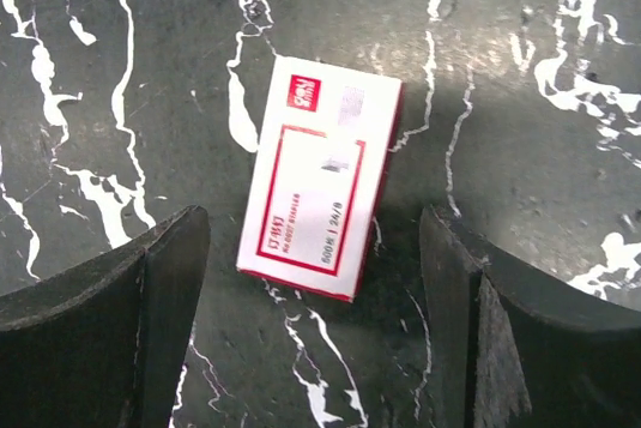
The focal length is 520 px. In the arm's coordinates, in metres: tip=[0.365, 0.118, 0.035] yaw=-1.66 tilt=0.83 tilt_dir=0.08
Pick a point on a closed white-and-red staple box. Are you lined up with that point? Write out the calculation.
Closed white-and-red staple box: at (321, 178)
Where the gripper would land if lowered straight down: (319, 211)
Gap right in the image ≈ 0.000 m
Gap up in the image ≈ 0.010 m
Image right, in the arm's axes = (cos(yaw), sin(yaw)) = (cos(-1.66), sin(-1.66)) = (-0.089, -0.996)
Image up, in the arm's axes = (-sin(yaw), cos(yaw)) = (0.996, -0.089)
Move = gap right * image right + gap up * image up = 0.000 * (-0.089, -0.996) + 0.010 * (0.996, -0.089) = (0.010, -0.001) m
Target = tip + move = (0.365, 0.118) + (0.010, -0.001) = (0.375, 0.117) m
Length of the move = sqrt(0.010^2 + (-0.001)^2) = 0.010 m
Lined up (within 0.02 m)? 0.010 < 0.02, so yes
